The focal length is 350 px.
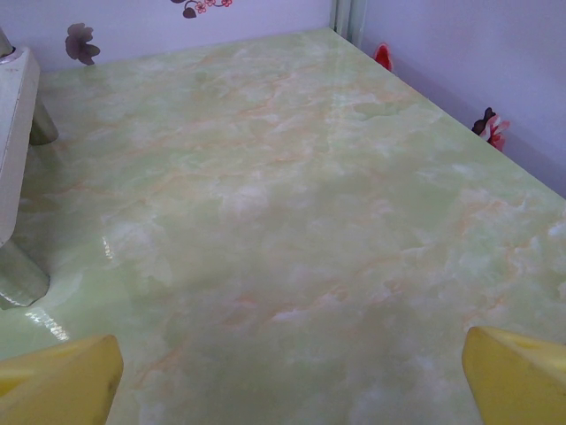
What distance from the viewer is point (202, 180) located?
0.247m

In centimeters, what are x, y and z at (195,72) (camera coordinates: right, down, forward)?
(-9.7, -15.1, 36.7)

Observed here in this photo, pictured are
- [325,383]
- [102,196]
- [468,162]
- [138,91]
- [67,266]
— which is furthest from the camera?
[138,91]

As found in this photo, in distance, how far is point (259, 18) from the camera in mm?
422

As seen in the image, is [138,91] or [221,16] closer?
[138,91]

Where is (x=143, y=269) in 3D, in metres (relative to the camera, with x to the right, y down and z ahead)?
(-0.080, 0.032, 0.195)

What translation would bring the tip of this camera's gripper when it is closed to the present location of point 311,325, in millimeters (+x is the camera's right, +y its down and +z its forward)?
(11, 19, 78)

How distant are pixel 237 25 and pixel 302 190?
0.287 metres

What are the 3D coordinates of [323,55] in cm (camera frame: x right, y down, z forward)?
(4.4, -18.2, 39.6)

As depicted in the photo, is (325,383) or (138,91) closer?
(325,383)

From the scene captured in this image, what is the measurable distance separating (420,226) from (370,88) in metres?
0.182

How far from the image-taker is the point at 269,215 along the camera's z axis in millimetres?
223

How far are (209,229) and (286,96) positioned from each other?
17.3 cm

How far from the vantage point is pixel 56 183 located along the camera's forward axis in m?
0.245

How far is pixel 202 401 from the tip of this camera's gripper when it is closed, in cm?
8.0

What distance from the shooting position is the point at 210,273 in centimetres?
19.3

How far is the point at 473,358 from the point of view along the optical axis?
8.8 centimetres

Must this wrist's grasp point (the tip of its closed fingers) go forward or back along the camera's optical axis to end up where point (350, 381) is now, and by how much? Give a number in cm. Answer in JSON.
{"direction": "forward", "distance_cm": 6.0}

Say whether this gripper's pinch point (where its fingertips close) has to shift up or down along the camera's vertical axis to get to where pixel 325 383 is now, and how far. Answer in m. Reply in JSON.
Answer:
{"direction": "down", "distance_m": 0.039}

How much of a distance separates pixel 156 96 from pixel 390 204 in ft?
0.807

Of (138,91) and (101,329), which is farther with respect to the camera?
(138,91)

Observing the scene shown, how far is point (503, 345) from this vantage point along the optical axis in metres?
0.077

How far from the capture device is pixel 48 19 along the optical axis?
34.4 centimetres

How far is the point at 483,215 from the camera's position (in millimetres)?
222

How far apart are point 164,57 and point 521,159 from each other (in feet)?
1.250

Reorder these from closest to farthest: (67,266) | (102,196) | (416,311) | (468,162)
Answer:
(416,311) → (67,266) → (102,196) → (468,162)

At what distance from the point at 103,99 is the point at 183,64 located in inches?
3.87
